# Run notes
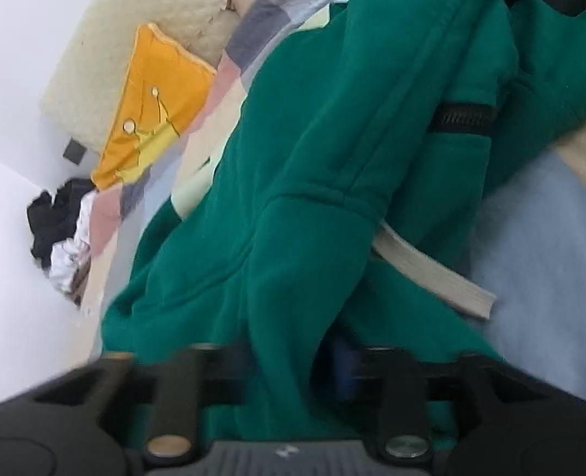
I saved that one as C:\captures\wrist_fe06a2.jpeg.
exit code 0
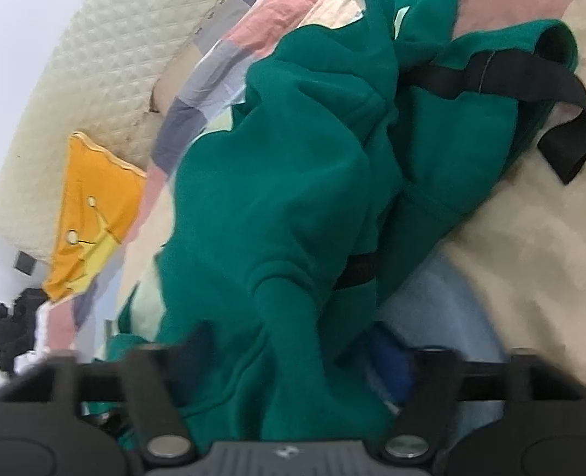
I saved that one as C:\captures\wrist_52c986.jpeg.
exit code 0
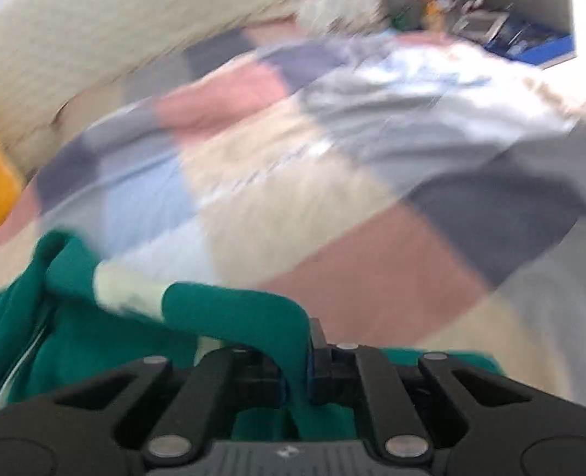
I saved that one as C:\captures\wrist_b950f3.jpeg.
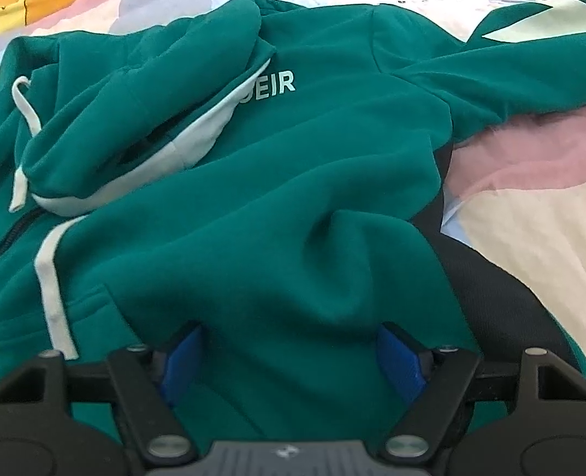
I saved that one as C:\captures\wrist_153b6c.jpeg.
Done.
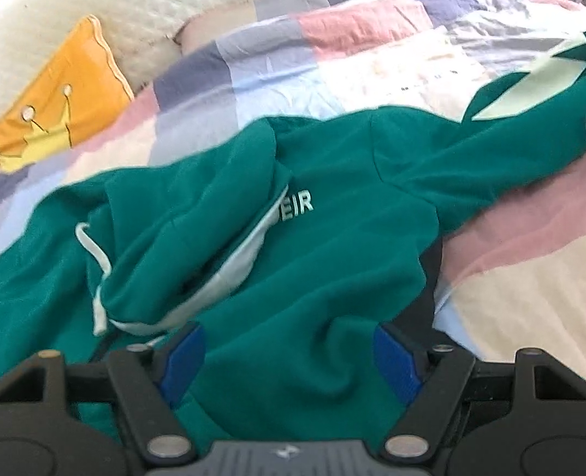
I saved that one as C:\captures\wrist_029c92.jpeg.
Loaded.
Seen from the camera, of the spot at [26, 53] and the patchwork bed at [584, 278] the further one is the spot at [26, 53].
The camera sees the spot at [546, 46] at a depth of 515 millimetres.
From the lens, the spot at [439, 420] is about 63 millimetres away.
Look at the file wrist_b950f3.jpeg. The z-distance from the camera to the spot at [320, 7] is 1014 millimetres.
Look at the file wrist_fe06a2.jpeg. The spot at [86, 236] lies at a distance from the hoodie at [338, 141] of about 1484 millimetres.
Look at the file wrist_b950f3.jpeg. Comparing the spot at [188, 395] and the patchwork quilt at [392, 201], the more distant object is the patchwork quilt at [392, 201].
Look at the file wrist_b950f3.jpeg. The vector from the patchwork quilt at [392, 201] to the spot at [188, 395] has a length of 434 millimetres.
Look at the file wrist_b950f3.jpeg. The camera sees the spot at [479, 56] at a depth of 693 millimetres.
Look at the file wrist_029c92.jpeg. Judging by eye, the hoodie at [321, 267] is 273 millimetres from the camera.
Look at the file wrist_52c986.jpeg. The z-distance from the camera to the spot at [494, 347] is 181 millimetres.
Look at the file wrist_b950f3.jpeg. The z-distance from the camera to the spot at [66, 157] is 759 millimetres.
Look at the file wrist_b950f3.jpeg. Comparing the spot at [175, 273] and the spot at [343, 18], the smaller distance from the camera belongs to the spot at [175, 273].
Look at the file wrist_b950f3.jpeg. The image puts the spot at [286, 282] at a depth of 444 millimetres.
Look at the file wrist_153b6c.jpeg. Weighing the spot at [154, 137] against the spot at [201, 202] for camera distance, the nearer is the spot at [201, 202].
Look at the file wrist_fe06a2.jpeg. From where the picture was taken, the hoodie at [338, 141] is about 130 millimetres away.
